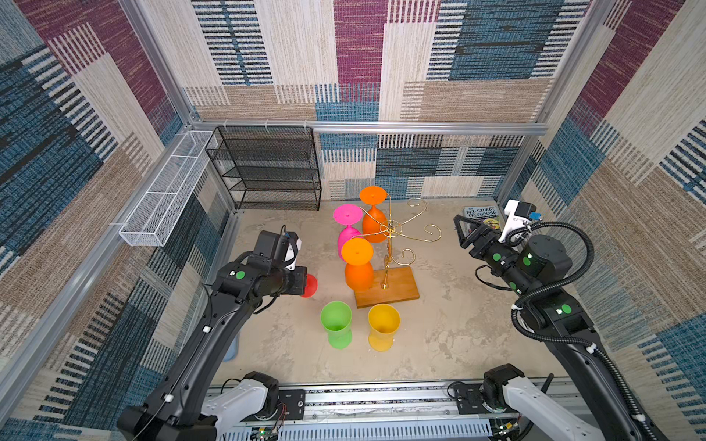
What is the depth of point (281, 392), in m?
0.76
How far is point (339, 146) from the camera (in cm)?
106.8
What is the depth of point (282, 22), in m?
0.74
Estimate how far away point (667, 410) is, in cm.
61.2
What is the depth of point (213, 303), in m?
0.46
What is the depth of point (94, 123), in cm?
60.8
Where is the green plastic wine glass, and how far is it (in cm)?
(336, 316), 79.3 cm
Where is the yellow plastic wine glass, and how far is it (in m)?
(384, 319), 0.792 m
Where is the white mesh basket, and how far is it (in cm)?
(152, 219), 72.0 cm
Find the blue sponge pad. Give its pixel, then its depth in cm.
(230, 355), 80.9 cm
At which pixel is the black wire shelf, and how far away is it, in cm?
(263, 168), 112.5 cm
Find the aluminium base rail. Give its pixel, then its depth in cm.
(330, 413), 73.9 cm
